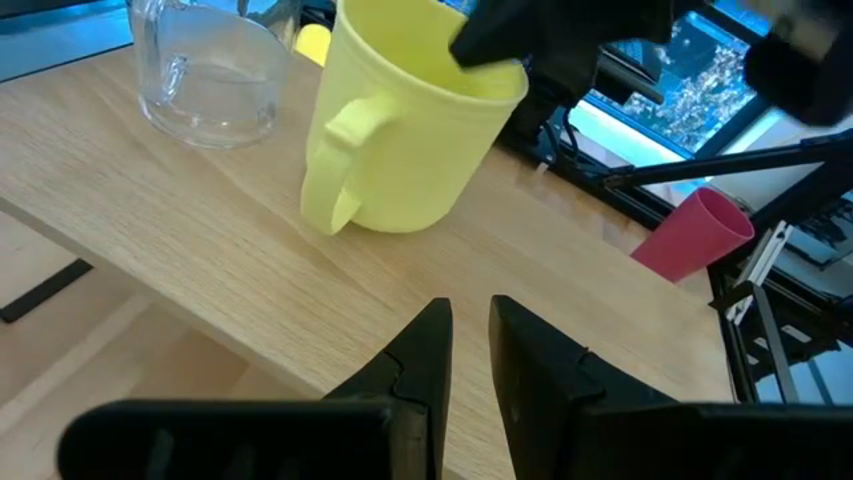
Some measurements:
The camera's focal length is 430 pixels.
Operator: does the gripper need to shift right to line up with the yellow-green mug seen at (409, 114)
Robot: no
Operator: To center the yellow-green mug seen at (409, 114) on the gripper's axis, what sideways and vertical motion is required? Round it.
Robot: In the gripper's frame, pointing the fingers straight at the yellow-green mug seen at (409, 114) calls for a shift of 0.02 metres left and 0.05 metres up.
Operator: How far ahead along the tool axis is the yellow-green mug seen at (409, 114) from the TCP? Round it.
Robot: The fingertips would come level with the yellow-green mug seen at (409, 114) after a forward move of 0.07 metres.
